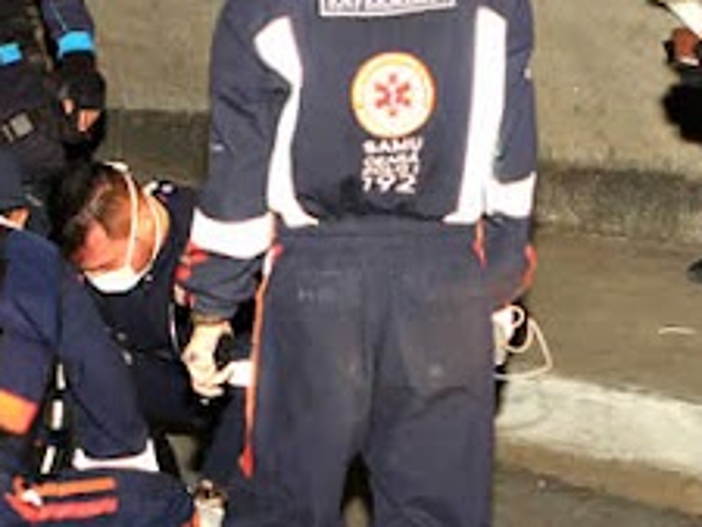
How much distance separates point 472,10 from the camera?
4354 millimetres

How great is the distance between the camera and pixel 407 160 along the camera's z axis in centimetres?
434

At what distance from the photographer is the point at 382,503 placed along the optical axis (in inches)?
181

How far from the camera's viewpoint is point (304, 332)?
14.5 feet

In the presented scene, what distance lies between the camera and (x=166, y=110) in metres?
9.64

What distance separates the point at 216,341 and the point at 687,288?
140 inches

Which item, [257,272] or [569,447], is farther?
[569,447]

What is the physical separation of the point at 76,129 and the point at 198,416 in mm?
1445

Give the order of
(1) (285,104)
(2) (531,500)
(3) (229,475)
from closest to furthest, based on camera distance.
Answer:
(1) (285,104) < (3) (229,475) < (2) (531,500)

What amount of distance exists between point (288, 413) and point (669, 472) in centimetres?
238

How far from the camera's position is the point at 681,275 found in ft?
26.1

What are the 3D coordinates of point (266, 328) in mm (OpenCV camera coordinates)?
(-166, 129, 4484)

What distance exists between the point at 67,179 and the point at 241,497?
41.3 inches

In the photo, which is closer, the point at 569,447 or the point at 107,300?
the point at 107,300

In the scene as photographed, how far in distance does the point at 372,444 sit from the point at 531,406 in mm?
2381

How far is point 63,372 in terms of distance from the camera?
483 cm

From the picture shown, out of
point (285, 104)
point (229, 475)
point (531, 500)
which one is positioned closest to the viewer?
point (285, 104)

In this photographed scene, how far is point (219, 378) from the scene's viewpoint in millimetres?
4580

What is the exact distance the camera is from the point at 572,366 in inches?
275

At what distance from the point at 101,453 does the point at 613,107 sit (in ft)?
12.5

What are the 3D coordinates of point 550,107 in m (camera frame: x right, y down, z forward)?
(0.75, -0.58, 8.49)

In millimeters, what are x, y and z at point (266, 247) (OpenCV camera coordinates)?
(-164, -31, 4429)
